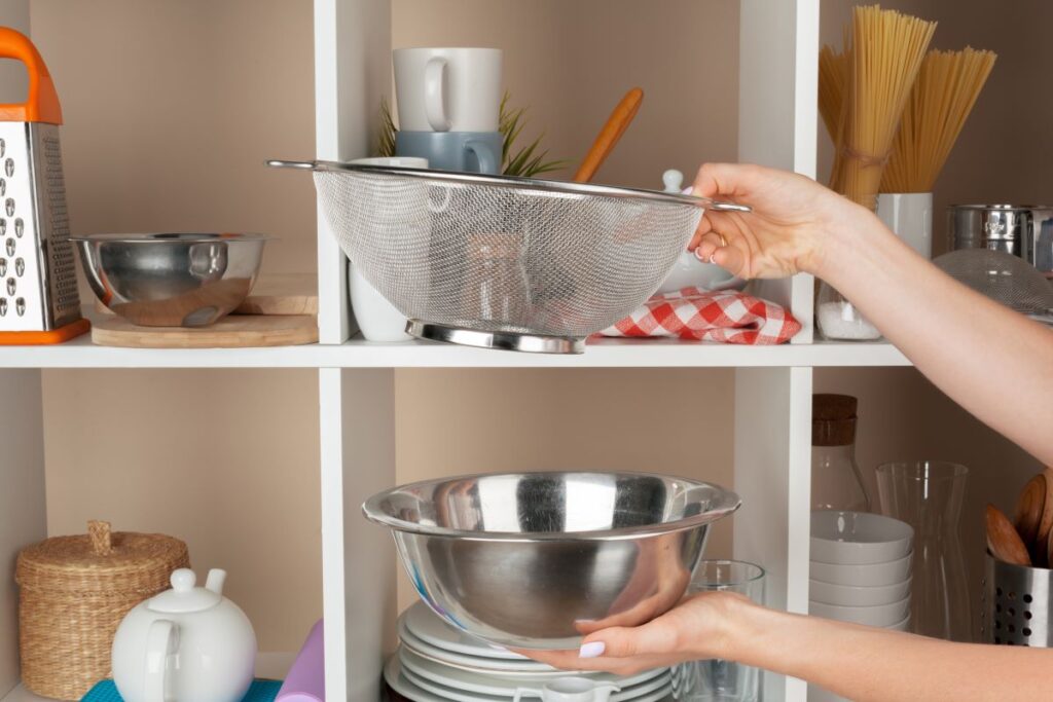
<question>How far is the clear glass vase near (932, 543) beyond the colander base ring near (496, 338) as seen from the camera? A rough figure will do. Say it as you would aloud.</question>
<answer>Sixty centimetres.</answer>
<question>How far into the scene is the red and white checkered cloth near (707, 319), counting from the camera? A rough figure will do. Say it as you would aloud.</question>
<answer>One hundred fifty-eight centimetres.</answer>
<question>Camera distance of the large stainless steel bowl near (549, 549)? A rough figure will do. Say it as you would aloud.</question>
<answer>One hundred twenty-seven centimetres.</answer>
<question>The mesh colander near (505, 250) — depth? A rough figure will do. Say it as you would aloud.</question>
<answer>One hundred seventeen centimetres.</answer>
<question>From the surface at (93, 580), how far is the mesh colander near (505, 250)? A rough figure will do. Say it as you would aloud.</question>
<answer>Seventy-five centimetres.</answer>
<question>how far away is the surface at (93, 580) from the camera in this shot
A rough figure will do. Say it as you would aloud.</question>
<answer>One hundred seventy-six centimetres.</answer>
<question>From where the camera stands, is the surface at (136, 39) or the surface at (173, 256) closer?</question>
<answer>The surface at (173, 256).</answer>
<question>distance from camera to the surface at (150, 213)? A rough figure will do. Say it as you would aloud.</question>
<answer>One hundred ninety-eight centimetres.</answer>
